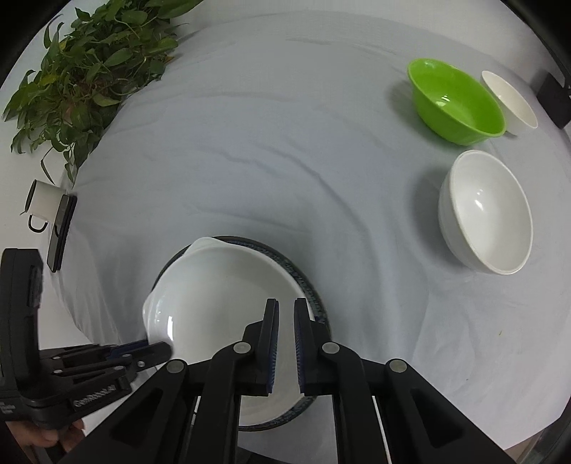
What's the depth to the surface at <143, 146>?
(1) 14.5cm (2) 30.1cm
Answer: 2
Need to know if the surface at <348, 242> is further from the camera than the surface at <397, 94>.
(1) No (2) Yes
Answer: 1
Need depth of the surface at <205, 129> from the camera.
(1) 15.6cm (2) 49.9cm (3) 27.9cm
Answer: 3
Where along the depth axis is the surface at <141, 104>, counting from the camera?
(1) 35.3cm (2) 61.8cm
Answer: 1
